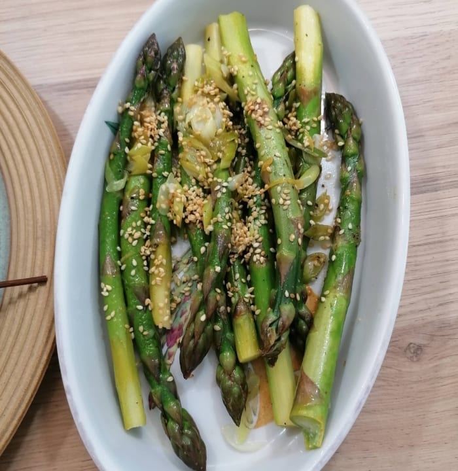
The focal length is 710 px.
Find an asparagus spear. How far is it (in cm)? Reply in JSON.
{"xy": [149, 331], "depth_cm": 32.6}
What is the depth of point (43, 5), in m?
0.380
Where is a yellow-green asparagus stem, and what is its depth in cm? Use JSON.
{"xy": [112, 244], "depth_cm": 33.3}
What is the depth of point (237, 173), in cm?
34.4
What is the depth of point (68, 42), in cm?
37.6
